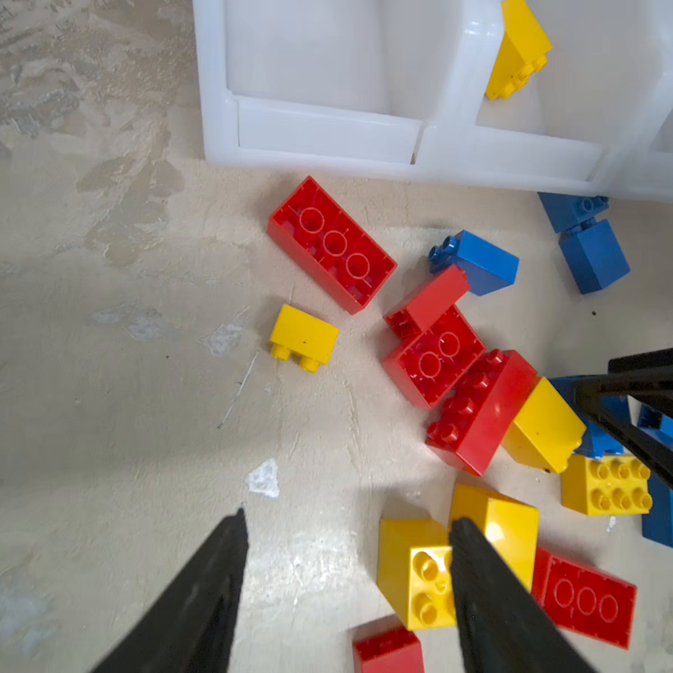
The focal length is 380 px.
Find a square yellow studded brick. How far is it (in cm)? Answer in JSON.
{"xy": [542, 438], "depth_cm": 20.3}
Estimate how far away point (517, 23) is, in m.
0.233
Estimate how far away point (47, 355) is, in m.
0.173
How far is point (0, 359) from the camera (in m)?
0.168
